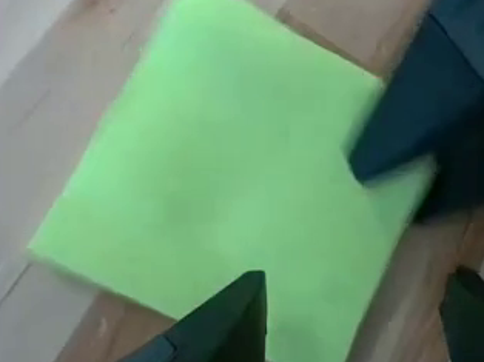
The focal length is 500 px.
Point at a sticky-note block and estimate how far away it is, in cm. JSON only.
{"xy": [231, 191], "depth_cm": 12.3}
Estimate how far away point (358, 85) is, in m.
0.139
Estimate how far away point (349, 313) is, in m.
0.125
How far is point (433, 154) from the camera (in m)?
0.129
